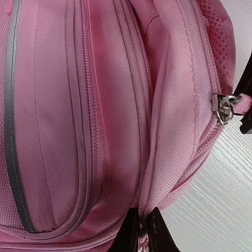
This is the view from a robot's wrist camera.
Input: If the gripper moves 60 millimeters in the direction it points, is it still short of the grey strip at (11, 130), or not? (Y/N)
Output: N
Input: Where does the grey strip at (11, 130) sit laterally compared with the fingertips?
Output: 9.6 centimeters to the left
